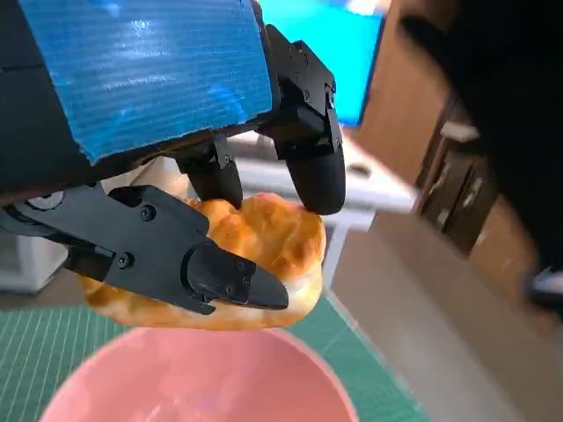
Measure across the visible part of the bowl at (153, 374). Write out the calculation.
Actual span: about 18.4 cm
Opposite edges: (71, 374), (334, 374)
Apparent span = 334 - 71 = 263 px
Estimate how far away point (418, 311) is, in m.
1.71
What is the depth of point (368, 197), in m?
1.01
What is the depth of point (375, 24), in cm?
100.4
